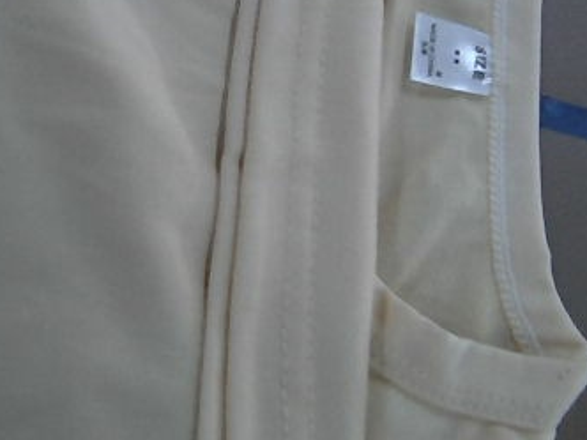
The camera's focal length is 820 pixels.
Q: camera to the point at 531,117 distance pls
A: about 0.234 metres
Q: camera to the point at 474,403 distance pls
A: about 0.205 metres
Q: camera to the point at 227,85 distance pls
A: about 0.206 metres
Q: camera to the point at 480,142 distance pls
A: about 0.226 metres
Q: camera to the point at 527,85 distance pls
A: about 0.235 metres
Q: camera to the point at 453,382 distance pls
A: about 0.204 metres
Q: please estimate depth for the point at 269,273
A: about 0.191 metres
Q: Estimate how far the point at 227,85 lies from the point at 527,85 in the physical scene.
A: about 0.089 metres
